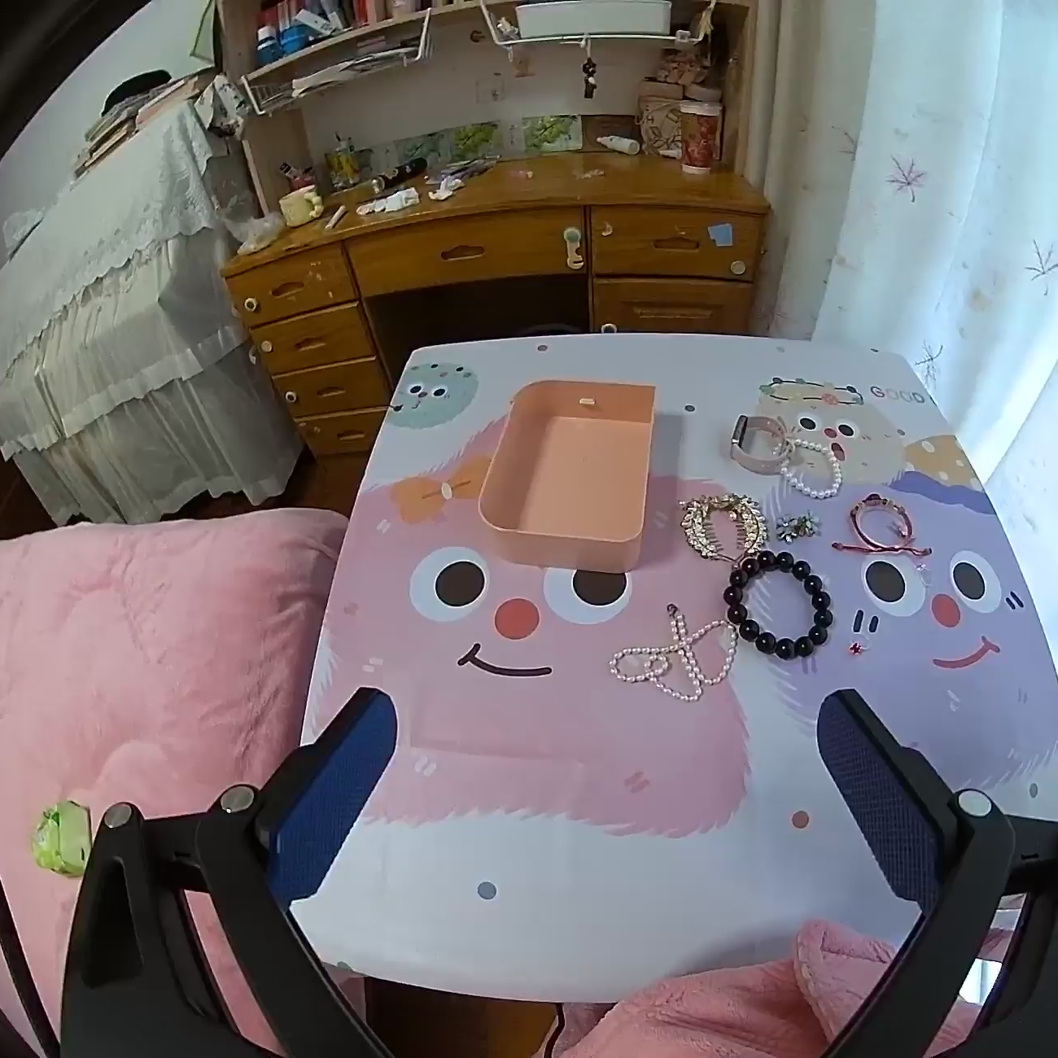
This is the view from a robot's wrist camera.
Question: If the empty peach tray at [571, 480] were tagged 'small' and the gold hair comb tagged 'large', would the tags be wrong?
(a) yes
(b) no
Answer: (a) yes

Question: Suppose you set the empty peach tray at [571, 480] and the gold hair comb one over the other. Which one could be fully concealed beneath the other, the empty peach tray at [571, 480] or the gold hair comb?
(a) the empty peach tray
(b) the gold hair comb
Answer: (b) the gold hair comb

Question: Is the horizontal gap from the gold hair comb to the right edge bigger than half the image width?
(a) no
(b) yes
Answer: (a) no

